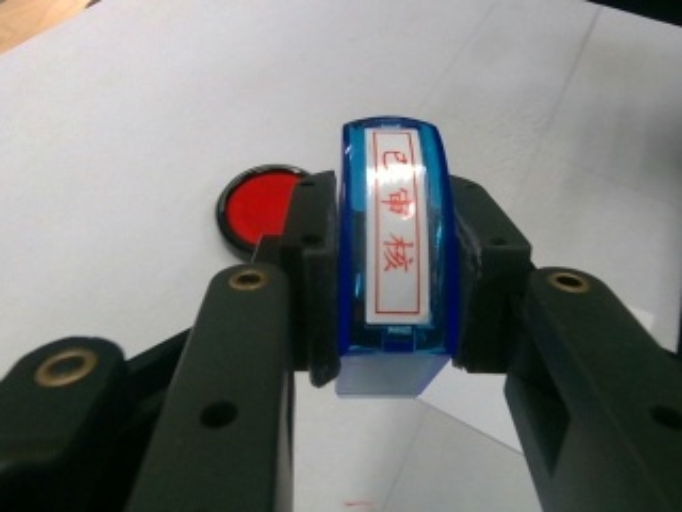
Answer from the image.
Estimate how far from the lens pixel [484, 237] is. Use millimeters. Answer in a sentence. Its depth is about 89mm.
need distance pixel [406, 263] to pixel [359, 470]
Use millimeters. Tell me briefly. Somewhere around 142mm.
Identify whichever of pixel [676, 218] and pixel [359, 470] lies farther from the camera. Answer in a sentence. I'd go with pixel [676, 218].
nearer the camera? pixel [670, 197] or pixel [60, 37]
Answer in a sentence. That would be pixel [670, 197].
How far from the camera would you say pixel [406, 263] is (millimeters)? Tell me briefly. Depth: 96mm.
